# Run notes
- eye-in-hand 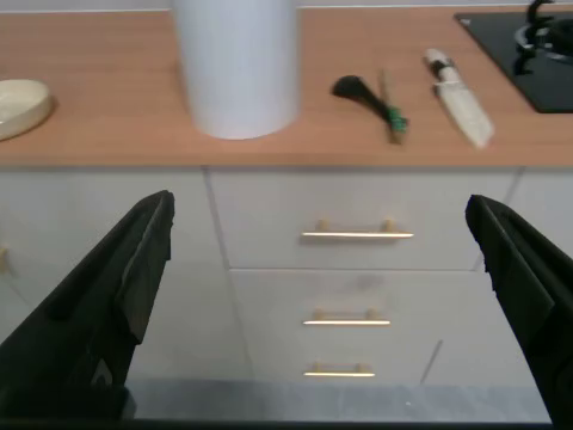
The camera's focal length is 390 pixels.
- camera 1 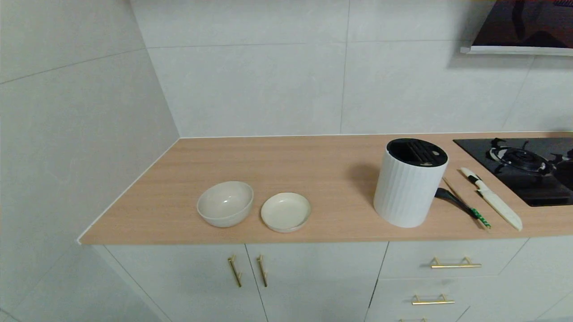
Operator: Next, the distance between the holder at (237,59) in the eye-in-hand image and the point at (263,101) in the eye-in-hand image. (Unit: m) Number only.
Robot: 0.050
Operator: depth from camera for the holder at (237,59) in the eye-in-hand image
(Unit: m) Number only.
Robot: 0.361
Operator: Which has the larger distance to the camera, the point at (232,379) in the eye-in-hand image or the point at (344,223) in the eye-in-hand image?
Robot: point at (232,379) in the eye-in-hand image
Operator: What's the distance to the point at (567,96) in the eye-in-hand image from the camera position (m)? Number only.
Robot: 0.463
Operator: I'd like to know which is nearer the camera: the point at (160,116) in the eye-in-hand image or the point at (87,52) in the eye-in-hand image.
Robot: point at (160,116) in the eye-in-hand image
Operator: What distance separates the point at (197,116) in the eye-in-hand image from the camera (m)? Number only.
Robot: 0.410
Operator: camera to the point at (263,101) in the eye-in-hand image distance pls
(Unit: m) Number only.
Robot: 0.398
